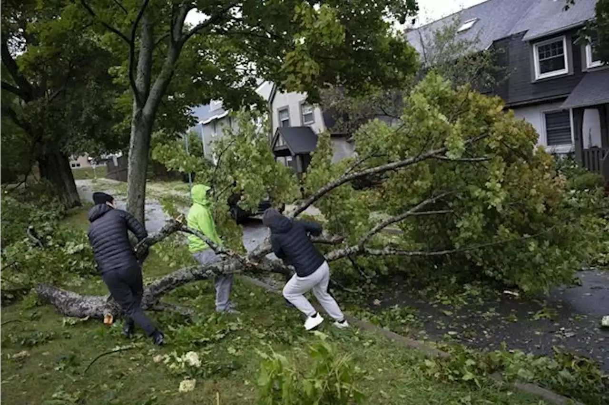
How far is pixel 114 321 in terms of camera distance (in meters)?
6.68

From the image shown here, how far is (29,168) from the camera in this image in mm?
19969

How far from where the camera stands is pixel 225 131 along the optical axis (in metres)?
8.22

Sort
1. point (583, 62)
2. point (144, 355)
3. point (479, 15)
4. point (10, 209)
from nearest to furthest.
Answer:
1. point (144, 355)
2. point (10, 209)
3. point (583, 62)
4. point (479, 15)

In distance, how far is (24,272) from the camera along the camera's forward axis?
9211mm

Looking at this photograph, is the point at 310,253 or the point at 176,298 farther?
the point at 176,298

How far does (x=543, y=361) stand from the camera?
525 centimetres

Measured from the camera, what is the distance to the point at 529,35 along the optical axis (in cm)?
2145

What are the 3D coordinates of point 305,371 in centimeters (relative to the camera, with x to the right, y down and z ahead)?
(1, 147, 473)

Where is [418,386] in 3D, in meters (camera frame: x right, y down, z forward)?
(0.95, 1.54, 4.56)

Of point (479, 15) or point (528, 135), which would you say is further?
point (479, 15)

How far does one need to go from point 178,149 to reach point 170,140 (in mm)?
3381

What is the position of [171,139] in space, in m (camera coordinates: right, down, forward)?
(-3.09, -1.48, 12.72)

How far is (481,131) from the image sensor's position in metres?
8.08

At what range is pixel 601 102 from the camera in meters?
17.9

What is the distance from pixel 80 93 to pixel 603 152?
1737 centimetres

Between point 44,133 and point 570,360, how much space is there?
1788cm

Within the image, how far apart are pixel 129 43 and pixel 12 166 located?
551 inches

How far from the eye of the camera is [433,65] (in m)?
21.6

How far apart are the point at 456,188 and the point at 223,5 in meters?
4.89

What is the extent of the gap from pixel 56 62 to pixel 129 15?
29.7 feet

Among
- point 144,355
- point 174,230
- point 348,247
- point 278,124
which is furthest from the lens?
point 278,124
